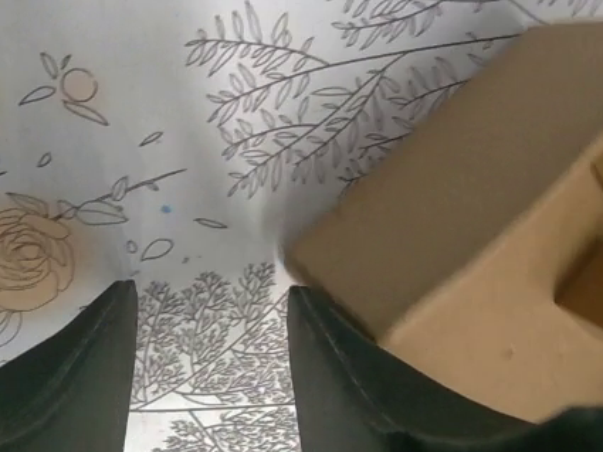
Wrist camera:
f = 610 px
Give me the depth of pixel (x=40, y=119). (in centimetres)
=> 13.1 cm
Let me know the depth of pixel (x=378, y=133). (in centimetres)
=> 16.5 cm
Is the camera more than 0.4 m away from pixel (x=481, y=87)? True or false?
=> false
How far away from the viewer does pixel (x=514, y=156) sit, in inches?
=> 5.5 in
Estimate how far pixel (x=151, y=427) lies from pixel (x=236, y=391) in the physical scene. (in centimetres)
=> 2.5 cm
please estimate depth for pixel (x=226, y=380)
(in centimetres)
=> 17.0 cm
